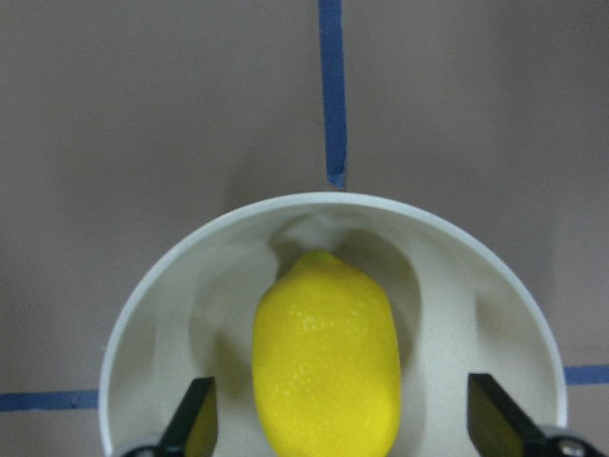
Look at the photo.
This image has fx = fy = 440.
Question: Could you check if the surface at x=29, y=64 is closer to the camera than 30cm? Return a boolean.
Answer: true

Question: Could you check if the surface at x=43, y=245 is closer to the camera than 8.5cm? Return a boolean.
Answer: false

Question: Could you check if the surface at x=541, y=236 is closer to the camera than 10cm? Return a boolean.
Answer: false

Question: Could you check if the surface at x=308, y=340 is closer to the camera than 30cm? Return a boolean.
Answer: true

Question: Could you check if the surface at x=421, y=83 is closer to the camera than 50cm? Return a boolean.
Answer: true

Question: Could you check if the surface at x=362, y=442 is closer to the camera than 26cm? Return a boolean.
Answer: true

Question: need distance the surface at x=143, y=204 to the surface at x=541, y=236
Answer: Estimated: 18.5cm.

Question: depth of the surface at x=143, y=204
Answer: Its depth is about 20.7cm.

